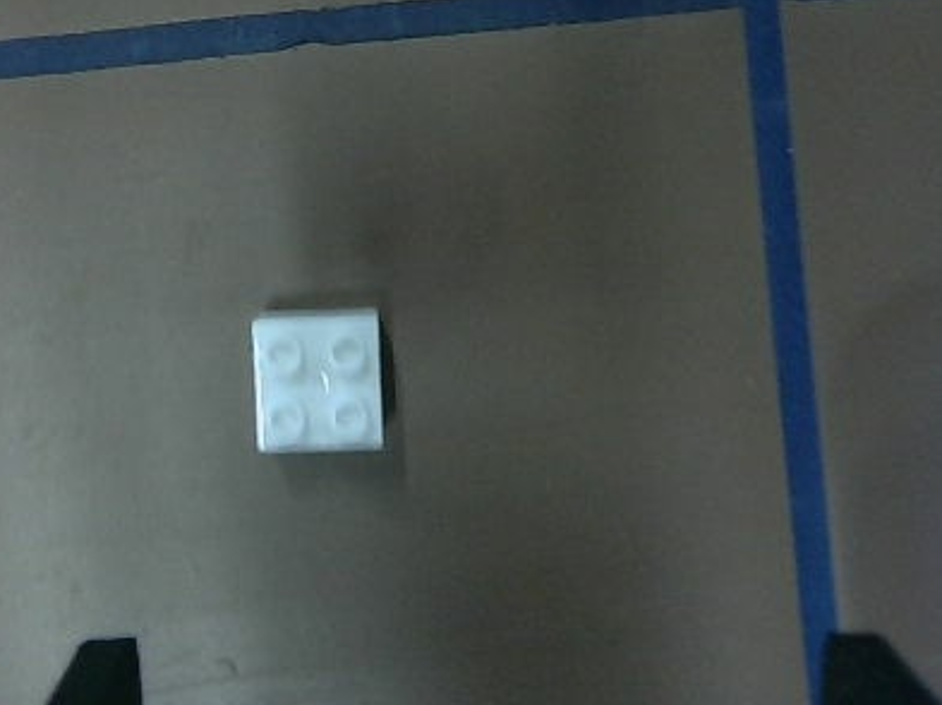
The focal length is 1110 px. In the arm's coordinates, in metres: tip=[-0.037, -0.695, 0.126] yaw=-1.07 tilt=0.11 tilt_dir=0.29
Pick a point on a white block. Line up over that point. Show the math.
White block: at (315, 358)
Spot straight below the gripper: (438, 455)
Error right in the image ≈ -0.031 m
Error up in the image ≈ 0.029 m
Image right, in the arm's axes = (cos(yaw), sin(yaw)) = (cos(-1.07), sin(-1.07)) = (0.480, -0.877)
Image up, in the arm's axes = (-sin(yaw), cos(yaw)) = (0.877, 0.480)
Move = error right × image right + error up × image up = -0.031 × (0.480, -0.877) + 0.029 × (0.877, 0.480) = (0.011, 0.041) m
Target = tip + move = (-0.037, -0.695) + (0.011, 0.041) = (-0.026, -0.654) m
Length of the move = √(0.011² + 0.041²) = 0.042 m
Lined up already (within 0.02 m)? 0.042 ≥ 0.02, so no
